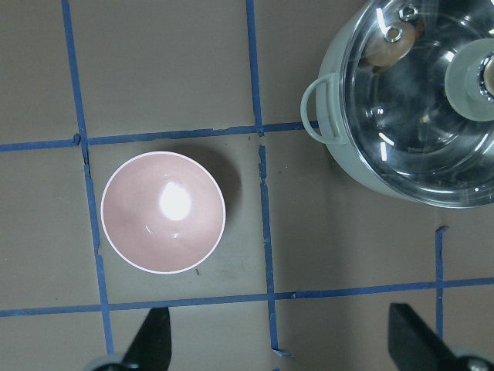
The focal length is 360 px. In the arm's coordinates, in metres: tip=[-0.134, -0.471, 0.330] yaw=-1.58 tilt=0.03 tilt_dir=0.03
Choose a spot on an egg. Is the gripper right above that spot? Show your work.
Egg: pixel (380, 48)
Going straight down, the gripper lands at: (260, 209)
Offset right in the image ~ 0.134 m
Offset up in the image ~ 0.188 m
Image right, in the arm's axes = (cos(yaw), sin(yaw)) = (cos(-1.58), sin(-1.58)) = (-0.009, -1.000)
Image up, in the arm's axes = (-sin(yaw), cos(yaw)) = (1.000, -0.009)
Move = offset right * image right + offset up * image up = 0.134 * (-0.009, -1.000) + 0.188 * (1.000, -0.009) = (0.187, -0.136) m
Target = tip + move = (-0.134, -0.471) + (0.187, -0.136) = (0.053, -0.607) m
Length of the move = sqrt(0.187**2 + (-0.136)**2) = 0.231 m
Lined up (within 0.02 m)? 0.231 >= 0.02, so no
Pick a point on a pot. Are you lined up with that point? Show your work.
Pot: pixel (363, 165)
Going straight down, the gripper lands at: (260, 209)
Offset right in the image ~ 0.102 m
Offset up in the image ~ 0.060 m
Image right, in the arm's axes = (cos(yaw), sin(yaw)) = (cos(-1.58), sin(-1.58)) = (-0.009, -1.000)
Image up, in the arm's axes = (-sin(yaw), cos(yaw)) = (1.000, -0.009)
Move = offset right * image right + offset up * image up = 0.102 * (-0.009, -1.000) + 0.060 * (1.000, -0.009) = (0.059, -0.103) m
Target = tip + move = (-0.134, -0.471) + (0.059, -0.103) = (-0.075, -0.574) m
Length of the move = sqrt(0.059**2 + (-0.103)**2) = 0.119 m
Lined up (within 0.02 m)? 0.119 >= 0.02, so no
